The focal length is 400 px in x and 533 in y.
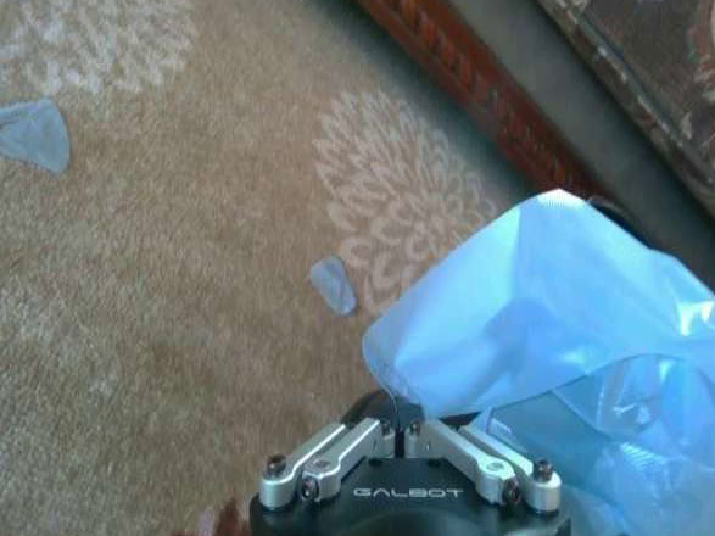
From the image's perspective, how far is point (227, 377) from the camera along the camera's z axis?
0.338 meters

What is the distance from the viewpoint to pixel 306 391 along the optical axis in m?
0.373

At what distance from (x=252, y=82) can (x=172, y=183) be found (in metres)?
0.182

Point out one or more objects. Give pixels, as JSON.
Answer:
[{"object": "bag", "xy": [553, 328]}]

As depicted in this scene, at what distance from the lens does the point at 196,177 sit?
411mm

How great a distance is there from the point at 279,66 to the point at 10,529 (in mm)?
479

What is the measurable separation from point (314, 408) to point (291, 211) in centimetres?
17.8

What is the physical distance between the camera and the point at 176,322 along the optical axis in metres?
0.335

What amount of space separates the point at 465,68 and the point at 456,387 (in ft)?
1.860

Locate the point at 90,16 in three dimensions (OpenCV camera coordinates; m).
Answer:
(-0.274, -0.193, 0.423)

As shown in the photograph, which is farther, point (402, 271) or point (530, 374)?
point (402, 271)

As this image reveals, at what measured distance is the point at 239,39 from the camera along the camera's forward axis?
1.787 feet

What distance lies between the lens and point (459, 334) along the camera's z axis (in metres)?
0.180

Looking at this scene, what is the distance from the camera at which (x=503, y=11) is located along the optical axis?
611 millimetres

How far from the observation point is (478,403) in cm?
17.6

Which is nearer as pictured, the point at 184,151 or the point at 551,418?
the point at 551,418

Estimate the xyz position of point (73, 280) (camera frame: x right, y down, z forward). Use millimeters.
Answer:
(-213, 7, 306)
